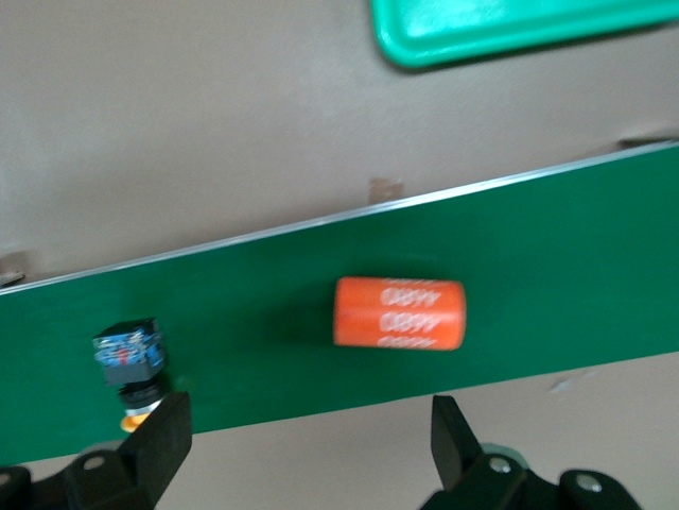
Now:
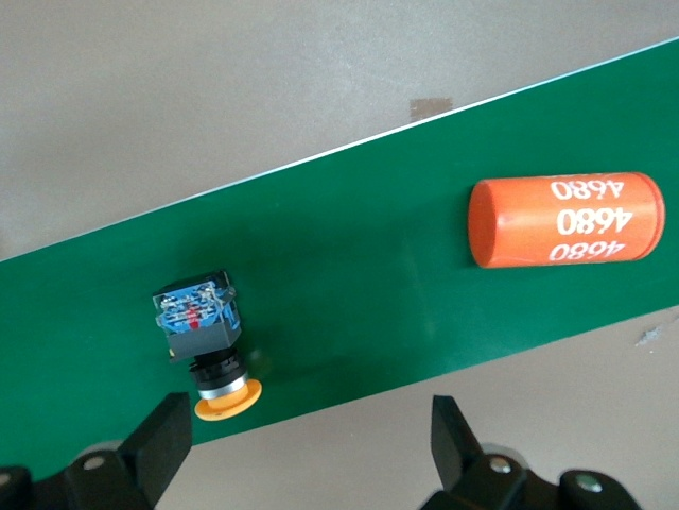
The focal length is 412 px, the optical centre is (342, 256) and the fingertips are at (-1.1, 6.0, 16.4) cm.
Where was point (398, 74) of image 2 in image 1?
[359, 158]
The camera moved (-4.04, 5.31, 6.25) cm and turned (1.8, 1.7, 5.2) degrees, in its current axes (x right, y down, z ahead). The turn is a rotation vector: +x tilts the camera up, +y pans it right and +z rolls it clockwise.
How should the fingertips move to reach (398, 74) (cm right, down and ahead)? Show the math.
Same point in image 1: (359, 158)
Lens distortion: small
Without the rotation = (359, 158) rotated by (-1.8, -1.7, -5.2) degrees = (338, 171)
Parallax in y = 171 - 74 = 97 px
Pixels from centre = 171 - 256 = -85 px
Depth = (focal length * move down - pixels from centre * move ahead) / parallax = (412 * 5.31 - (-85) * 6.25) / 97 = (2187.72 - (-531.25)) / 97 = 2718.97 / 97 = 28.0 cm
Right of the camera = (x - centre x) * depth / focal length = (398 - 342) * 28.0 / 412 = 3.8 cm
Down from the camera = (y - centre y) * depth / focal length = (74 - 256) * 28.0 / 412 = -12.4 cm
Offset = (right, down, depth) - fingertips = (3.8, -12.4, 28.0) - (-1.1, 6.0, 16.4) = (4.9, -18.4, 11.6) cm
Is that point where the fingertips would close? no
